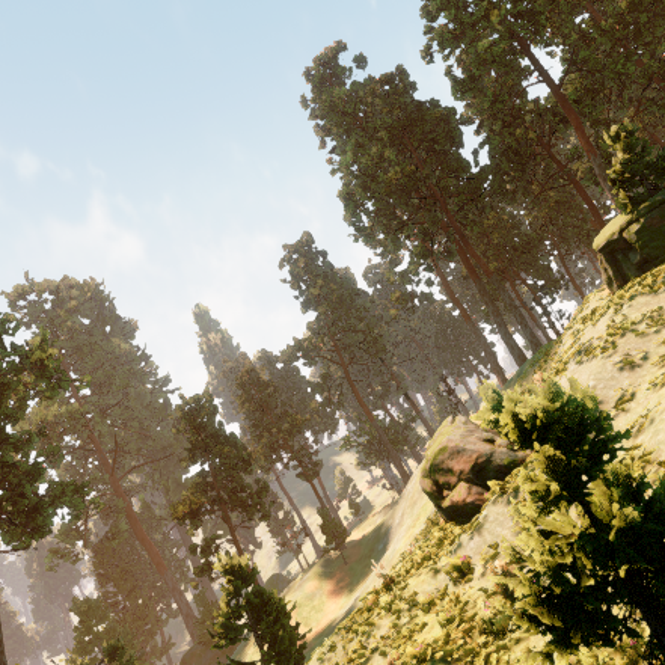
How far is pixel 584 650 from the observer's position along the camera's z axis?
267 inches

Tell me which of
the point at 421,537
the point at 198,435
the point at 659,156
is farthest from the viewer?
the point at 198,435

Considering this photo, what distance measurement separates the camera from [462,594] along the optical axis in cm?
1057

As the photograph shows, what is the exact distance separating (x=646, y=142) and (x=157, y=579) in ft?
242

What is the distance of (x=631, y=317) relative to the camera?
13.5 meters

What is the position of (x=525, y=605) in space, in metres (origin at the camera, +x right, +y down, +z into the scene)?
(1.14, 1.61, 2.76)

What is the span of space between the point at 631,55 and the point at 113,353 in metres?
70.4

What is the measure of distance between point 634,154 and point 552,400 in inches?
807

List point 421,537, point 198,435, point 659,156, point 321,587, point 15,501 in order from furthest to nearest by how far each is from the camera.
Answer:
point 321,587, point 198,435, point 421,537, point 15,501, point 659,156

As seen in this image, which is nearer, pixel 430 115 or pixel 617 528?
pixel 617 528

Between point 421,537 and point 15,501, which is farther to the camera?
point 421,537

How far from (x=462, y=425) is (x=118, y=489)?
5883cm

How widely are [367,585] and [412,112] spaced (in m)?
41.9

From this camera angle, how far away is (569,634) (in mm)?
2631

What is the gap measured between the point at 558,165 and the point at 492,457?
124 ft

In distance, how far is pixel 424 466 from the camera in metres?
14.8

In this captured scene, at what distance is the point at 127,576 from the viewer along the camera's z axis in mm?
62820

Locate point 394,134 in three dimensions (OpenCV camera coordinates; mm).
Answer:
(5933, -18663, 46339)

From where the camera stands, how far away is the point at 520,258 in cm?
5163

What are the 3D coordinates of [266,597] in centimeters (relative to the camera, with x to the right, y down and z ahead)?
(-319, 1291, 2307)

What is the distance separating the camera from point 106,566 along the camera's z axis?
62041 mm

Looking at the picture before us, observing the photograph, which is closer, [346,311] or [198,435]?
[198,435]

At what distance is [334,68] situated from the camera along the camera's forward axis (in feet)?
182
